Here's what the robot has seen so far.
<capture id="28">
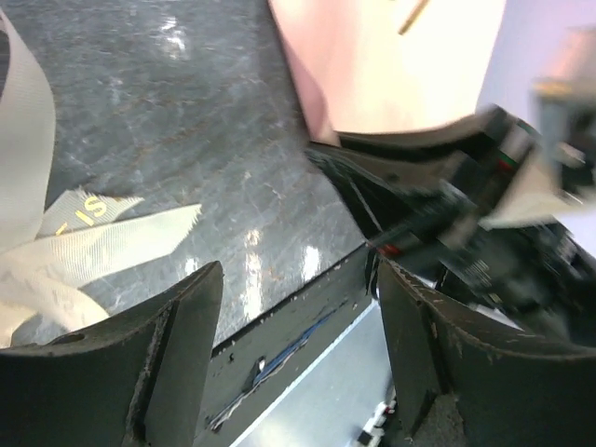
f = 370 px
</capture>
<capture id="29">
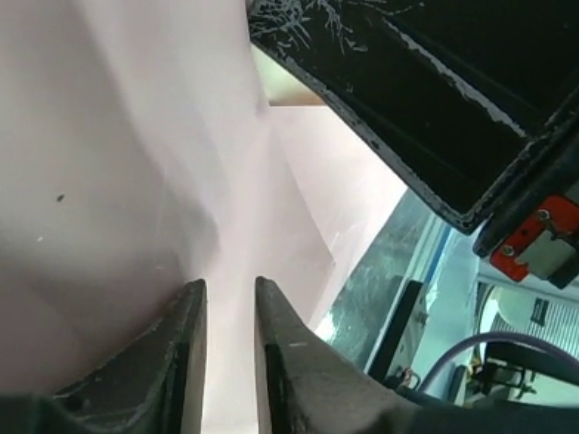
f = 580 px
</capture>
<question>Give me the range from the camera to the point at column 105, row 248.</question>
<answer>0.119 meters.</answer>
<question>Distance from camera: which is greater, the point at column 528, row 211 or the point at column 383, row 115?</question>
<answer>The point at column 383, row 115.</answer>
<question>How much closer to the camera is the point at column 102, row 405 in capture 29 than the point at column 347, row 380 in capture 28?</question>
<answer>0.489 meters.</answer>
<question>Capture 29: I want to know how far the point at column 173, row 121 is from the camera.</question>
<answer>0.131 meters.</answer>
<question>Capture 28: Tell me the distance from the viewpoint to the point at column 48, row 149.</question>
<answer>0.137 meters.</answer>
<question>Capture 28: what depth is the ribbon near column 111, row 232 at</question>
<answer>0.169 meters.</answer>
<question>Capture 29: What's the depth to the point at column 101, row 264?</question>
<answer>0.119 meters.</answer>
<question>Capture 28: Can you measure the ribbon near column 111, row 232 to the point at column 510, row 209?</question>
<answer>0.179 meters.</answer>
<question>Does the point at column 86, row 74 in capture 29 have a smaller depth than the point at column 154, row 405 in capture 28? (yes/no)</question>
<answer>No.</answer>
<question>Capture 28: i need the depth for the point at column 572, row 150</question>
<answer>0.121 meters.</answer>
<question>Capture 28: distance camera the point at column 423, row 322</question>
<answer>0.093 meters.</answer>
